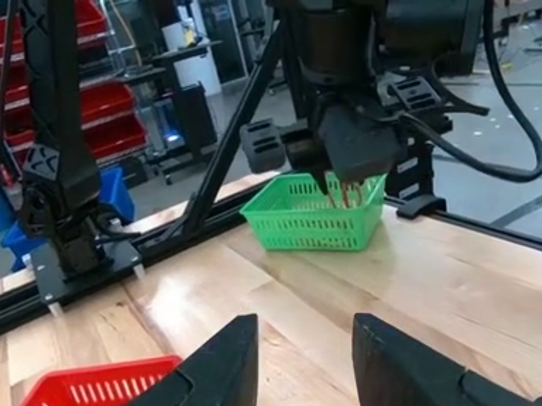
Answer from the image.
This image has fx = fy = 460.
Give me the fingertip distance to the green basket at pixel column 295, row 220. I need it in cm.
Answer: about 40.2 cm
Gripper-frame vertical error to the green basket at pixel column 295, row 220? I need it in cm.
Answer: 7.9 cm down
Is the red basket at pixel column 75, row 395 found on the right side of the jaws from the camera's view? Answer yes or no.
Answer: no
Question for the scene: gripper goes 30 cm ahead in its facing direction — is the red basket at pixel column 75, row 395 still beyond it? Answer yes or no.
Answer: no
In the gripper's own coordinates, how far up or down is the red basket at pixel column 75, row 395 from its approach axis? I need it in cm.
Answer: 15.4 cm down
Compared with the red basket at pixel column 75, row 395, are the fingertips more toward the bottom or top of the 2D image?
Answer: top
